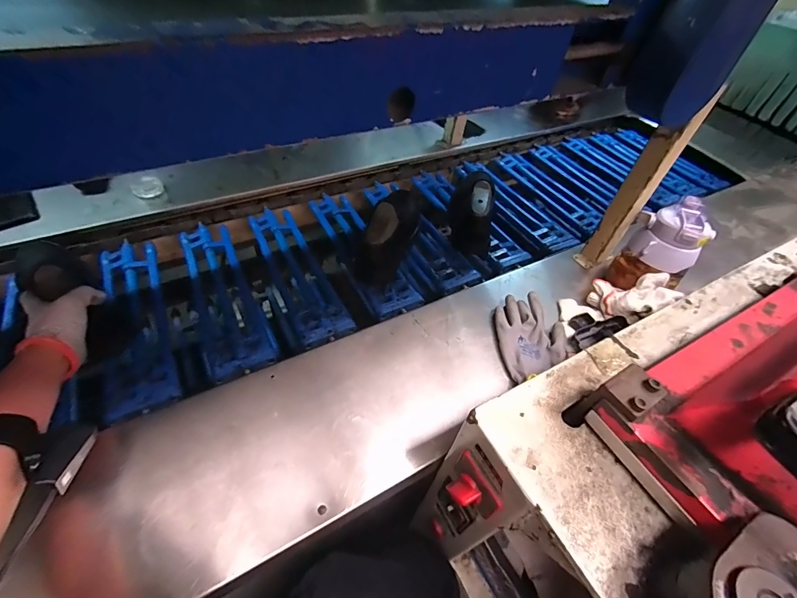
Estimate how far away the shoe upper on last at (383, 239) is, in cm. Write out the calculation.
Endpoints: (411, 191), (368, 286)
Physical size ~ 21.8 cm
Apparent size = sqrt((411 - 368)**2 + (286 - 191)**2) = 104 px
Focal length ~ 360 px
Depth = focal length * physical size / apparent size = 360 * 21.8 / 104 = 75.5 cm
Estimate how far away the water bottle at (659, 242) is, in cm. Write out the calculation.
Endpoints: (696, 196), (626, 289)
Physical size ~ 20.2 cm
Apparent size = sqrt((696 - 626)**2 + (289 - 196)**2) = 116 px
Depth = focal length * physical size / apparent size = 360 * 20.2 / 116 = 62.7 cm
